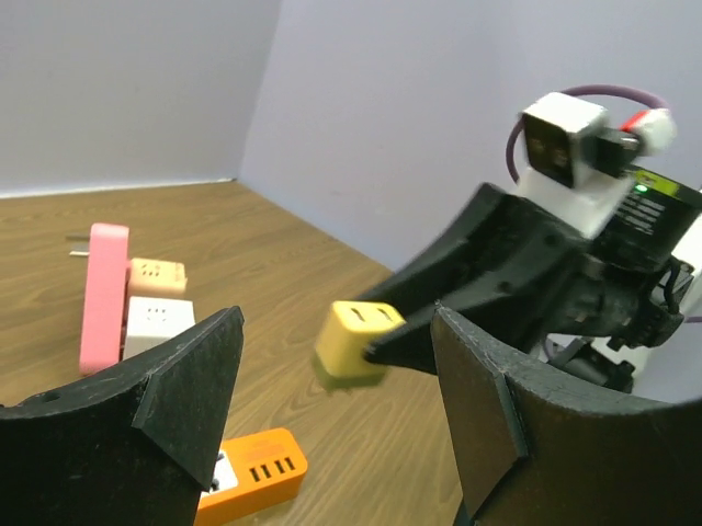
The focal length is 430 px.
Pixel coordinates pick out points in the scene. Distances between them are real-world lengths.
How long would a straight line from the spot at column 377, row 509 to the spot at column 169, row 88 be? 735mm
How long would a straight line from the spot at column 217, row 54 to the spot at column 406, row 450 be? 755mm
How long would a straight line from the spot at column 476, row 94 to the spot at column 592, row 501 be? 784mm
